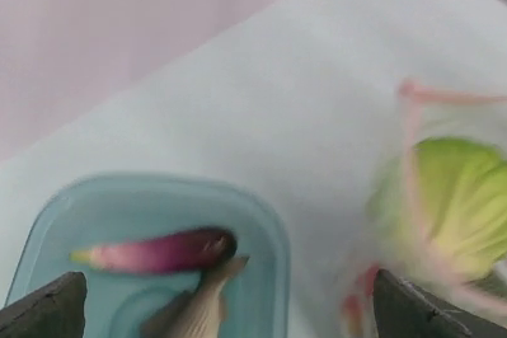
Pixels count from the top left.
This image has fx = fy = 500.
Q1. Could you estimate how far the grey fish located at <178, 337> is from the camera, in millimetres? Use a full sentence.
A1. In this image, the depth of the grey fish located at <178, 337> is roughly 446 mm.

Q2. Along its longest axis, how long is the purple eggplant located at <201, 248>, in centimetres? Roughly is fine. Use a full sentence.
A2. The object referred to as the purple eggplant located at <201, 248> is roughly 15 cm long.

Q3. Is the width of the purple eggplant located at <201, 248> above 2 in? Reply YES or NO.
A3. NO

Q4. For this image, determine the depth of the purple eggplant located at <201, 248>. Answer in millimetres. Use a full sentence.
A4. The estimated depth of the purple eggplant located at <201, 248> from the camera is 492 mm.

